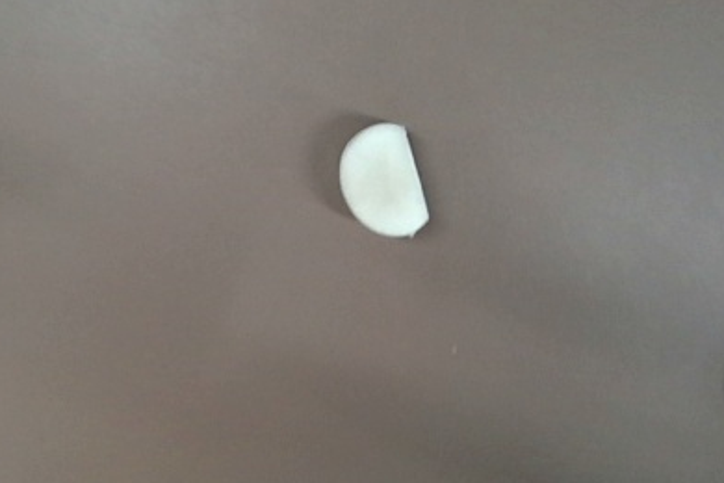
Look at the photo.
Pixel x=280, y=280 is 0.0 cm above the table.
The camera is 43.8 cm above the table.
